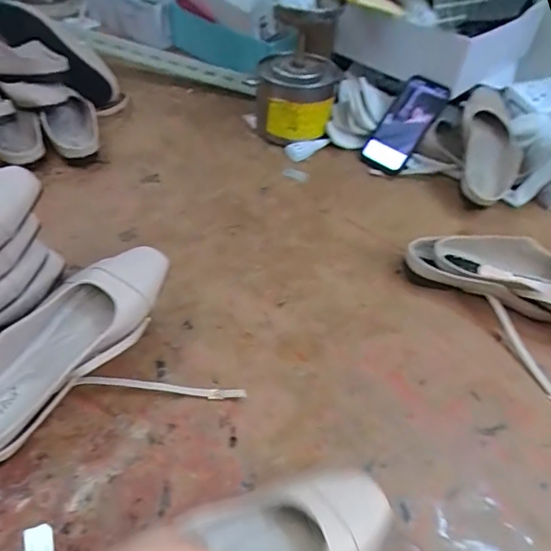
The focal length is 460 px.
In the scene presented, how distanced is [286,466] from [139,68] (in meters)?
0.91

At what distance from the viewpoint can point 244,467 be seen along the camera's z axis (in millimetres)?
434

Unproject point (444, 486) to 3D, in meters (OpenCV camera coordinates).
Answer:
(0.158, 0.197, 0.434)

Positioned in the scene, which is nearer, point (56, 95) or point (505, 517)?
point (505, 517)

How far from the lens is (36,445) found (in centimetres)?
44.1

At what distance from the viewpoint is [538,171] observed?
2.416 feet

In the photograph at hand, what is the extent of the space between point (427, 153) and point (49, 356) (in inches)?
25.42

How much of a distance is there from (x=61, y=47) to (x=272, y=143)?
0.47 m

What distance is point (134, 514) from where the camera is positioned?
1.331 feet

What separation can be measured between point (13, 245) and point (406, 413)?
0.44 metres

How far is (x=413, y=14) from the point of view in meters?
0.73

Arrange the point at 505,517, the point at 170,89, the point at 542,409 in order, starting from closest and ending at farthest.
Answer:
the point at 505,517 < the point at 542,409 < the point at 170,89

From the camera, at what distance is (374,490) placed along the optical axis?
0.39 m

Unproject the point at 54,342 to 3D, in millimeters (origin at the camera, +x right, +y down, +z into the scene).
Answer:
(-221, 67, 465)

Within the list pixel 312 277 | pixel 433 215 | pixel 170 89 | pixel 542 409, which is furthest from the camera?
pixel 170 89

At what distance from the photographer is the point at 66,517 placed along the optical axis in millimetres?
401

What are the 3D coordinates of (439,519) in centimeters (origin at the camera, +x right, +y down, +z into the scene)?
(14.6, 21.7, 41.4)

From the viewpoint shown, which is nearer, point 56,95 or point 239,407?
point 239,407

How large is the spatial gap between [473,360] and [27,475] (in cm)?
47.1

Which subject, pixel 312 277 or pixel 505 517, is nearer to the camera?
pixel 505 517

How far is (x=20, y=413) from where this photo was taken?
1.393ft

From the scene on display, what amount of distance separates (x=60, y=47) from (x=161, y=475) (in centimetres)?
85.1

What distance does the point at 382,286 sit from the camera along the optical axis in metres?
0.60
